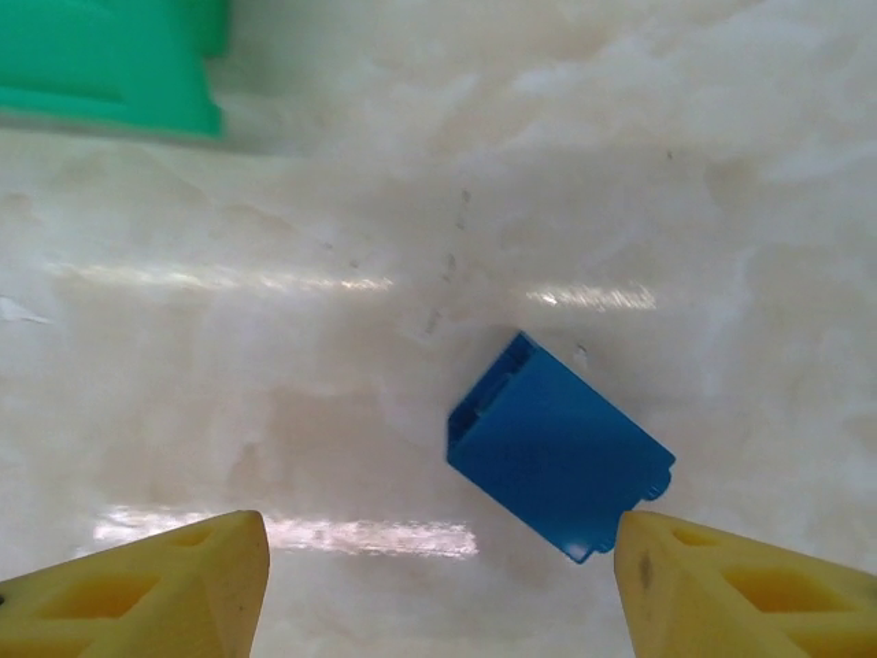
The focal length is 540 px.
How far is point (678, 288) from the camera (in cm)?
13.9
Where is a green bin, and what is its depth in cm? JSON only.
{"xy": [111, 62], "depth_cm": 9.8}
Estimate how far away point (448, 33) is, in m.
0.133
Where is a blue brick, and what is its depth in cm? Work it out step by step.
Pixel: (555, 444)
Edge pixels: (510, 510), (602, 398)
Apparent size = sqrt((602 - 510)^2 + (510 - 398)^2) = 145 px
Real size ≈ 3.1 cm
Depth = focal length * real size / apparent size = 540 * 3.1 / 145 = 11.5 cm
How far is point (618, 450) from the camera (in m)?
0.112
